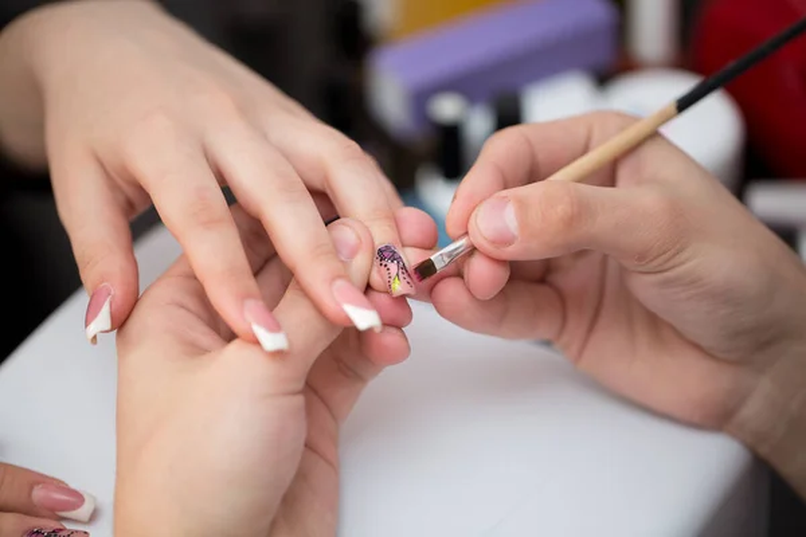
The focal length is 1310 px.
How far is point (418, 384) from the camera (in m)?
0.383
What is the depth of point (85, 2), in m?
0.444
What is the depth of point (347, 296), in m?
0.334
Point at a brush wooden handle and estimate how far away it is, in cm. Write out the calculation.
Location: (615, 147)
Edges: (547, 180), (676, 109)
Apparent span = √((676 − 547)² + (180 − 109)²) = 147 px
Physical span ≈ 4.1 cm
Depth = focal length × physical span / apparent span = 1310 × 4.1 / 147 = 36.5 cm
